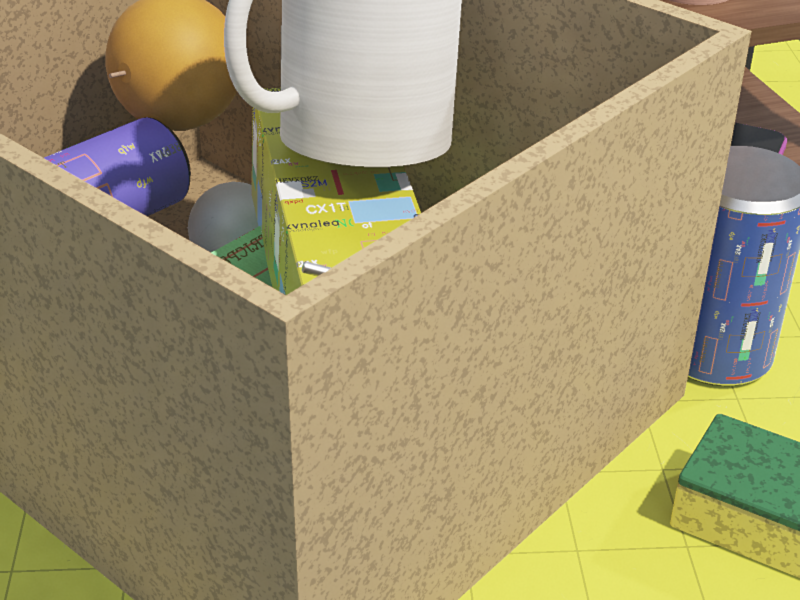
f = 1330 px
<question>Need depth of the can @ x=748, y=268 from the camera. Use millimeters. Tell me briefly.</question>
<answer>From the viewpoint of this photo, the can @ x=748, y=268 is 697 mm away.</answer>
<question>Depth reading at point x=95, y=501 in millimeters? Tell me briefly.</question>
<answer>The distance from the camera to point x=95, y=501 is 599 mm.</answer>
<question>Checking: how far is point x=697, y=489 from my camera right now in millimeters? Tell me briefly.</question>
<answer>The camera is separated from point x=697, y=489 by 638 mm.</answer>
